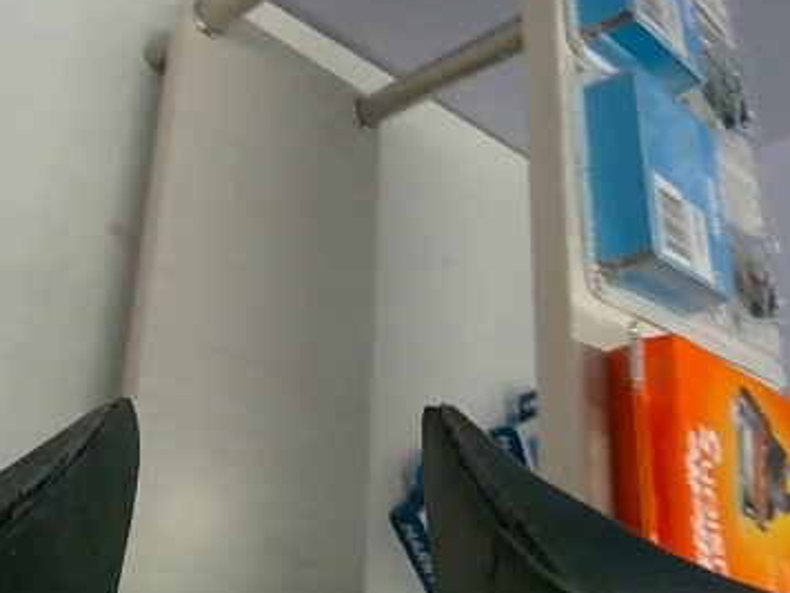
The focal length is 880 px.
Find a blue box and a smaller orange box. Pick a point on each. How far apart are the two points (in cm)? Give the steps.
Blue box: at (655, 183), depth ~ 32.6 cm
Smaller orange box: at (733, 478), depth ~ 31.0 cm
Offset across the image ~ 11.0 cm
Depth offset = 32.6 - 31.0 = 1.6 cm
Total distance = sqrt(offset across the image**2 + depth offset**2) = sqrt(11.0**2 + 1.6**2) = 11.1 cm
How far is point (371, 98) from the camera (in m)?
0.69
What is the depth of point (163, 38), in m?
0.65
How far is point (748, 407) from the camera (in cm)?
33.3
